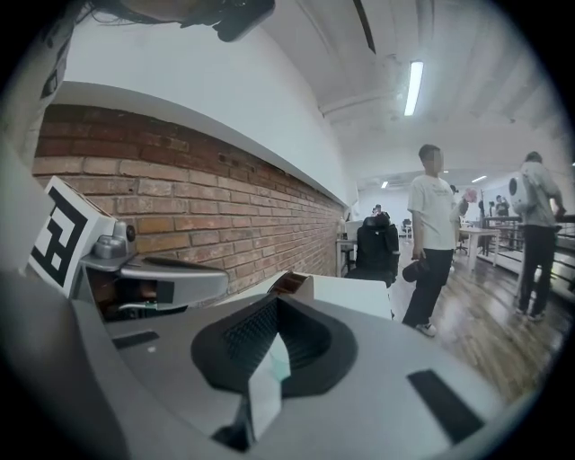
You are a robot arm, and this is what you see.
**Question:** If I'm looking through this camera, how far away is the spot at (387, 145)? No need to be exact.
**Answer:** Close to 219 cm.

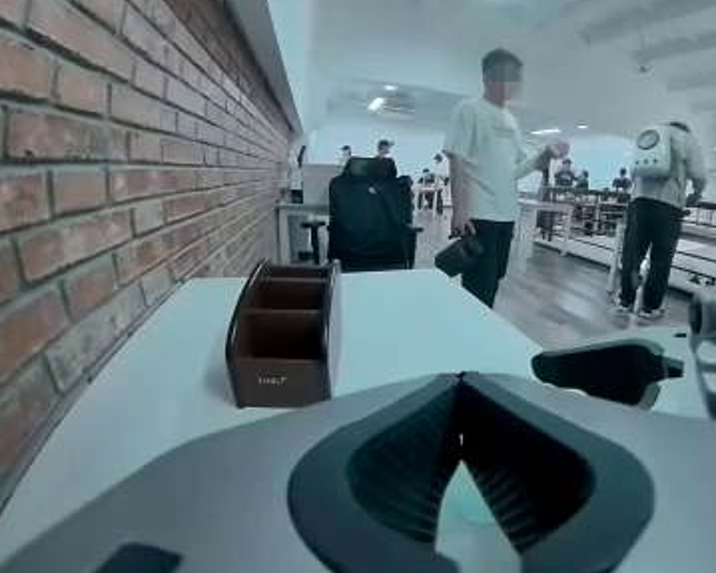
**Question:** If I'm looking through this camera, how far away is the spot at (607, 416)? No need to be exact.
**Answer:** Close to 6 cm.

